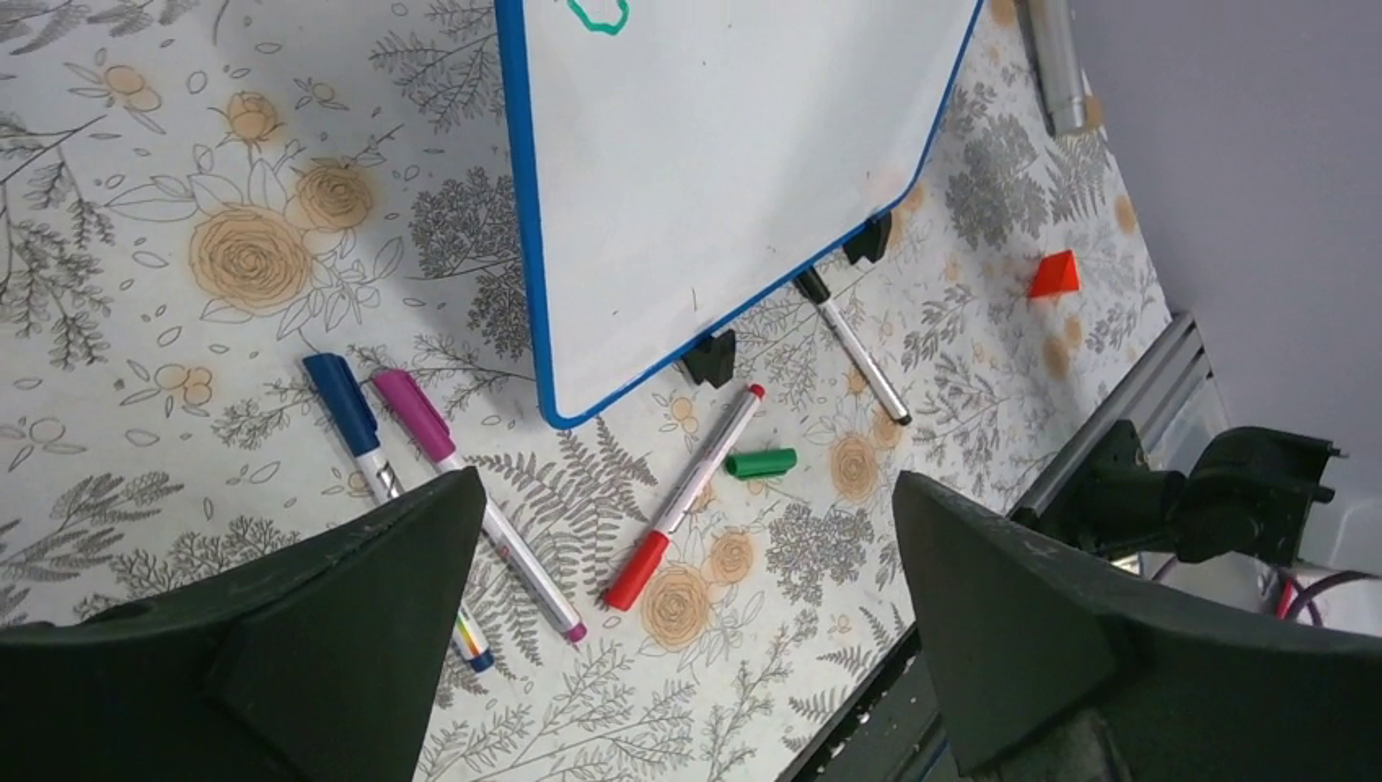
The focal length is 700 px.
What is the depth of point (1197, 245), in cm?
70.8
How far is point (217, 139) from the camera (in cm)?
26.1
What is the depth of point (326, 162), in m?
0.281
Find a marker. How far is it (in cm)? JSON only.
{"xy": [636, 574], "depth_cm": 32.8}
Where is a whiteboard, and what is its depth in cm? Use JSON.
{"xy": [722, 123], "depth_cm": 26.1}
